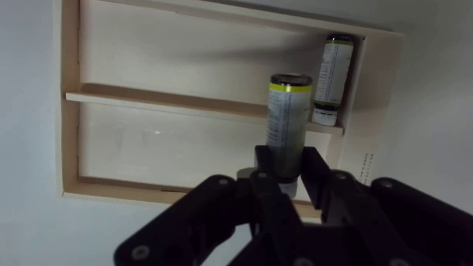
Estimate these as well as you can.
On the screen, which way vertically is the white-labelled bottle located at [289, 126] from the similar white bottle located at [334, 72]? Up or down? down
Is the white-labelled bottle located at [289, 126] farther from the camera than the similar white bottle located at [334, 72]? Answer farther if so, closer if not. closer
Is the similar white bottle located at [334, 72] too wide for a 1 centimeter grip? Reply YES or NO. YES
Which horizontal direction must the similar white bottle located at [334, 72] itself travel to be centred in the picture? left
